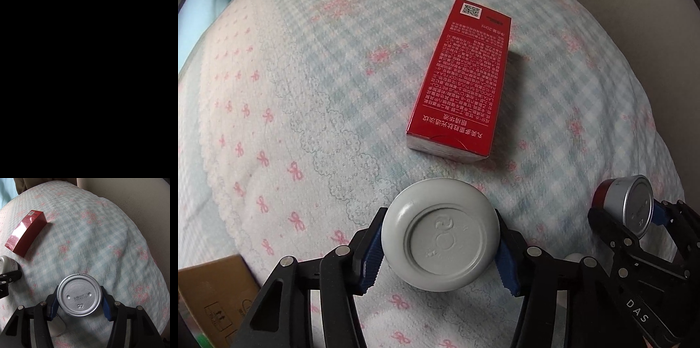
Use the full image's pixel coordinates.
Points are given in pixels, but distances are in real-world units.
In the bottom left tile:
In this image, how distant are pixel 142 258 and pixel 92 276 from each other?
4.73 inches

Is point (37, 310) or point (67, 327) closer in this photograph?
point (37, 310)

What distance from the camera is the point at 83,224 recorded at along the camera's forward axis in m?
0.15

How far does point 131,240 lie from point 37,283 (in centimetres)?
21.1

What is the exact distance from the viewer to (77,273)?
0.293 ft

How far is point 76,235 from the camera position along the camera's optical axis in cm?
14.7

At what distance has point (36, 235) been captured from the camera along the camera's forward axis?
146 mm

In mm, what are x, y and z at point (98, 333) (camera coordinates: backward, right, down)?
(-93, 25, 117)

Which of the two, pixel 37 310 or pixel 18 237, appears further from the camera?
pixel 18 237

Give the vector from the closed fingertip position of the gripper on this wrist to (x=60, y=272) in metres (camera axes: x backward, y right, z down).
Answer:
(0.000, -0.032, -0.029)

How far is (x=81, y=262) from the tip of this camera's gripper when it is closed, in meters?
0.04

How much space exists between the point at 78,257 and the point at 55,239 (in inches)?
2.34

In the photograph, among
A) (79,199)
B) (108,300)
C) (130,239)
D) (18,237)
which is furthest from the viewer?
(79,199)

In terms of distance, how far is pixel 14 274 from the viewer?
0.10m

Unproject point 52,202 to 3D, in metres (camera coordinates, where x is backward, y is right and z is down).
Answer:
(-0.184, -0.096, -0.192)

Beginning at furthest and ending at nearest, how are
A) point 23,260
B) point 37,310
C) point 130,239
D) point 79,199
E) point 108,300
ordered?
point 79,199
point 130,239
point 23,260
point 108,300
point 37,310

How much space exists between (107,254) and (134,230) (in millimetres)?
118

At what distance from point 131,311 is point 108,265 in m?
0.08

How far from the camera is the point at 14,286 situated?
116 mm

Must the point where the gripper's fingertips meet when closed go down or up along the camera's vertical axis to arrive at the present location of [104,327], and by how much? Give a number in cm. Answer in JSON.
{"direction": "down", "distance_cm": 6.2}

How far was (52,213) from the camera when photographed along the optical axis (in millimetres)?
166

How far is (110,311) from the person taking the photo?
6.4 cm

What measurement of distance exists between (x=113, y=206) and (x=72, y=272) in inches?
8.95

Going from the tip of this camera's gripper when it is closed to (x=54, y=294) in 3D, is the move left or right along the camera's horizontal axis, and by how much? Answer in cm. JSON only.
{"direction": "left", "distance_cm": 2.9}

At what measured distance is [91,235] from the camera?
148mm

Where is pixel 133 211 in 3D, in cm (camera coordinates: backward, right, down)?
(-25.8, 22.1, -23.7)
